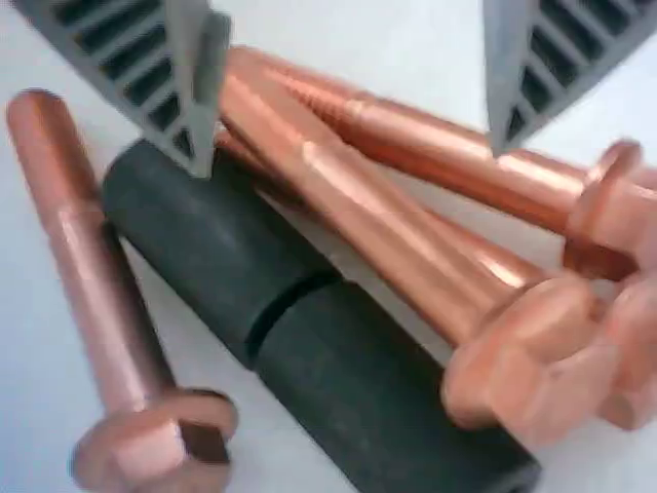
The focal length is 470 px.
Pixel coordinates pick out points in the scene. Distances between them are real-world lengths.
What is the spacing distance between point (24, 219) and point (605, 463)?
241mm

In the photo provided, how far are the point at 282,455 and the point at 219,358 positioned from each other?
52 millimetres

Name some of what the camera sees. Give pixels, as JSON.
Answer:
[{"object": "black sleeve", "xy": [309, 340]}, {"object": "single bolt", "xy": [104, 309]}, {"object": "bolts", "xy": [411, 236]}]

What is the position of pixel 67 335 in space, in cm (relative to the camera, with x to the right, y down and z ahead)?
(-9.1, 3.4, 17.0)

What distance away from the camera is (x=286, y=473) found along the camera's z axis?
0.645ft

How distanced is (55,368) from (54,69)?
0.361 feet

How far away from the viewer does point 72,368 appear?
6.86 inches

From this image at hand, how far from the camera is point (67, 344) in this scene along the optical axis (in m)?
0.171

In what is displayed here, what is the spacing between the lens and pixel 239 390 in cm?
18.2

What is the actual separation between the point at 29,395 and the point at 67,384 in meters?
0.016

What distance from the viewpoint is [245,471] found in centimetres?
19.6

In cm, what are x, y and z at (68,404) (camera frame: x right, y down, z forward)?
(-9.5, 6.3, 18.0)

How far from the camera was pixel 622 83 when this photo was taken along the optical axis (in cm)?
15.8

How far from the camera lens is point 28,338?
0.552ft

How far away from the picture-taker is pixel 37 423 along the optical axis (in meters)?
0.183
